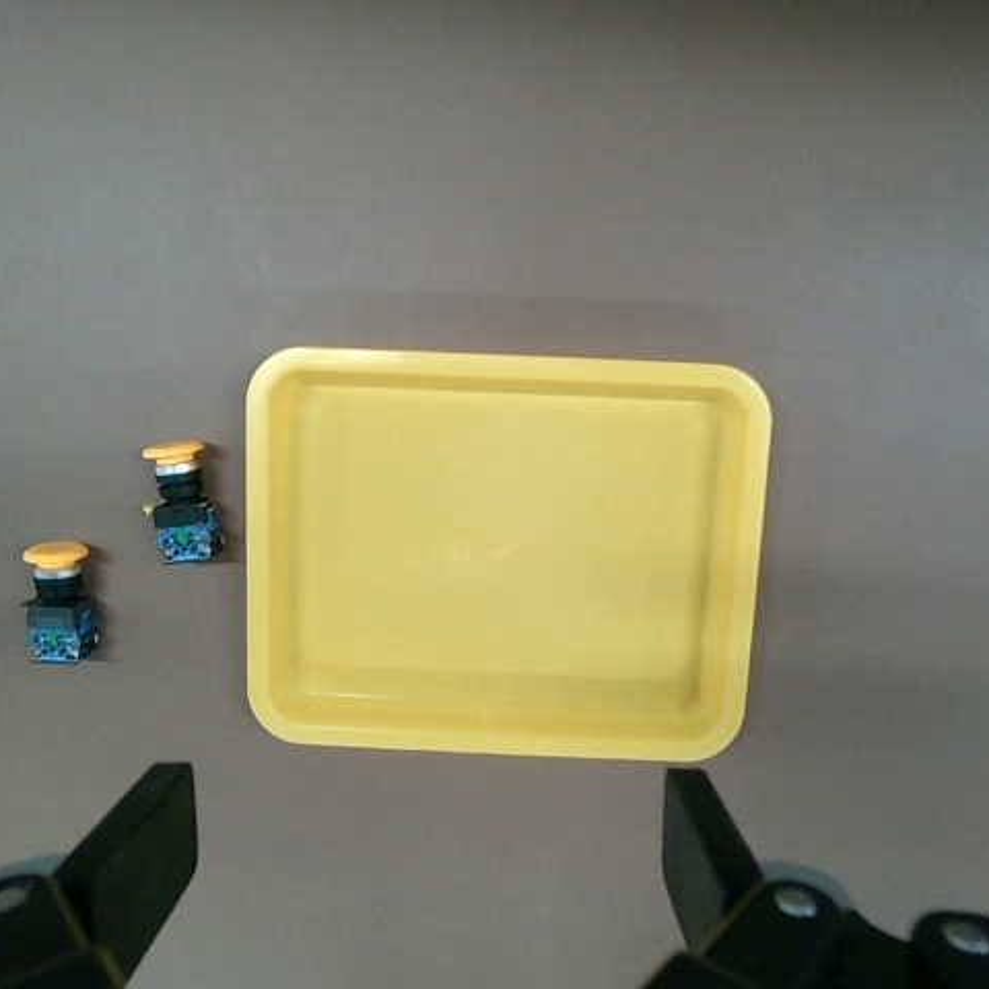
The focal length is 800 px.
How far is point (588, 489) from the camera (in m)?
0.540
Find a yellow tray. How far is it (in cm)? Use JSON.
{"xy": [507, 547], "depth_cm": 54.6}
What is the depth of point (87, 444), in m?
0.544
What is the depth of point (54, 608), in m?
0.531
